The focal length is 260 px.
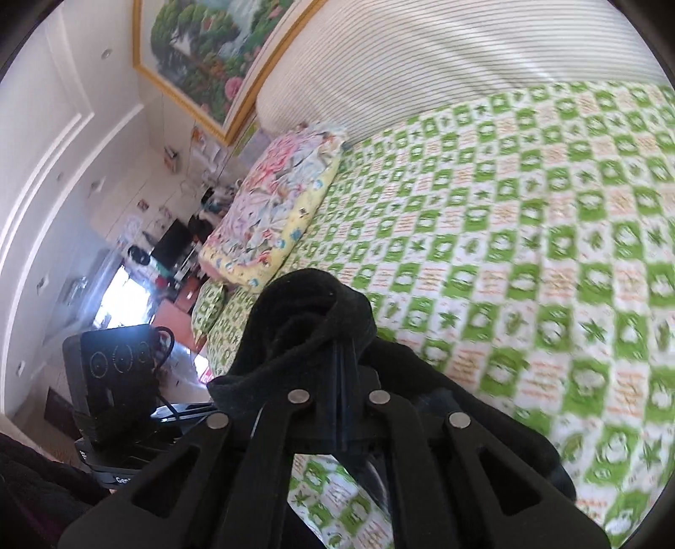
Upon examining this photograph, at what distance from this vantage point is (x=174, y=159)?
209.8 cm

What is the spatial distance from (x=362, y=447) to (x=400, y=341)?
245mm

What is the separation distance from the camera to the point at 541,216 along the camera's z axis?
0.233m

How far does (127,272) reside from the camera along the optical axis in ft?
8.910

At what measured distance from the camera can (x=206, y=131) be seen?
4.661 feet

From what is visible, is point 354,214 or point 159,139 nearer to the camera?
point 354,214

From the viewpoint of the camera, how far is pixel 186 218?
8.414 feet

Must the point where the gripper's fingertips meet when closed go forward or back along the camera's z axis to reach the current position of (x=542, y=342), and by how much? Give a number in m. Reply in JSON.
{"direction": "forward", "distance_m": 0.040}

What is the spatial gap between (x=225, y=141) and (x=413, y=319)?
1.637 m

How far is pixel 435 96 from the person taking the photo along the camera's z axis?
0.423 metres

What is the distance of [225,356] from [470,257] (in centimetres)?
57.5

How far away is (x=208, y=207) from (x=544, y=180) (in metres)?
2.420

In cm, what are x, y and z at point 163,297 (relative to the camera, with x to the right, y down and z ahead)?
(-183.4, 20.9, 236.4)

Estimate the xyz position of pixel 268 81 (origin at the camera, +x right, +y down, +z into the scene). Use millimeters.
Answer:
(-212, -638, 646)

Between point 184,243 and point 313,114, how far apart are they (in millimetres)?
2385

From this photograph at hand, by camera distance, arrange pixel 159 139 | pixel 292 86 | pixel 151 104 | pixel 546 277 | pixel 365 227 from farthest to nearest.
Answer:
1. pixel 159 139
2. pixel 151 104
3. pixel 292 86
4. pixel 365 227
5. pixel 546 277

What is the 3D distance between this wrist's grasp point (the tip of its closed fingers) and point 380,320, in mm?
226

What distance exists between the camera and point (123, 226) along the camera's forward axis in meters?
2.180

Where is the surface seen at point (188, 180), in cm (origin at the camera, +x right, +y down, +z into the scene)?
(-168.4, -112.3, 251.2)

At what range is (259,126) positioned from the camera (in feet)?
3.888

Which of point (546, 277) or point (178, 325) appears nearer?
point (546, 277)

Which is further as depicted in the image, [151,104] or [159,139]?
[159,139]

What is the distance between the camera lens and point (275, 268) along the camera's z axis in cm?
67.5

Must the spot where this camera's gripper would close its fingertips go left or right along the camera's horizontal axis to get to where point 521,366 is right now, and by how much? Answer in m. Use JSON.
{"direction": "right", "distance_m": 0.161}

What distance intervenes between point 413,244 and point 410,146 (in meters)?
0.276

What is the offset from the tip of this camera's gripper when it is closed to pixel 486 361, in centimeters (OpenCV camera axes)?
(14.3, 4.2, 7.8)

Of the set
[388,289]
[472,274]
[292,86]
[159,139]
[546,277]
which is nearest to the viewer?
[546,277]
